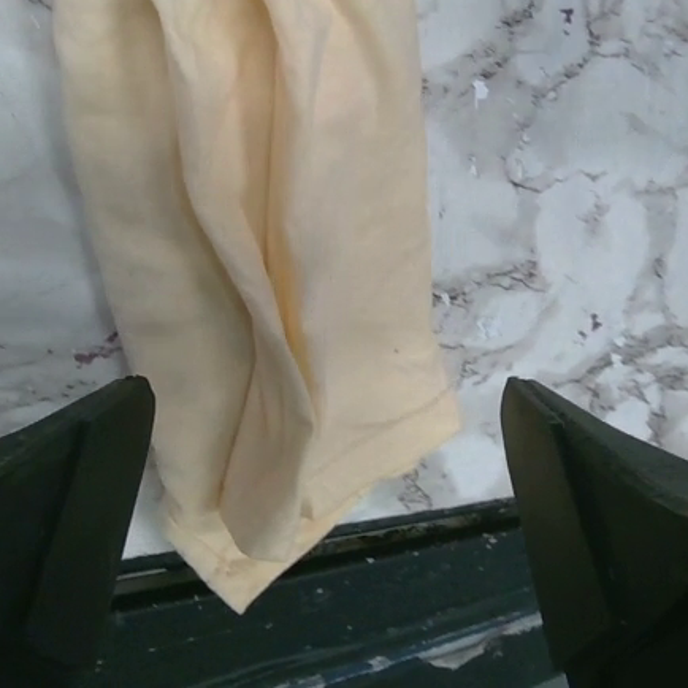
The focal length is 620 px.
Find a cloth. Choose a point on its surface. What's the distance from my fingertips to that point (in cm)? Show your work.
Where the fingertips would meet: at (325, 394), depth ≈ 14.9 cm
Cloth: at (241, 61), depth ≈ 15.5 cm
Ahead = object depth - fingertip depth = 15.5 - 14.9 = 0.6 cm
Right of the fingertips ≈ -2.1 cm
Down from the fingertips ≈ -8.2 cm
Total distance = √(ahead² + right² + down²) = √(0.6² + (-2.1)² + (-8.2)²) = 8.5 cm
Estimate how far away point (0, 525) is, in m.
0.08
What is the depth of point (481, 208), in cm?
23.7
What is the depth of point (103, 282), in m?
0.17
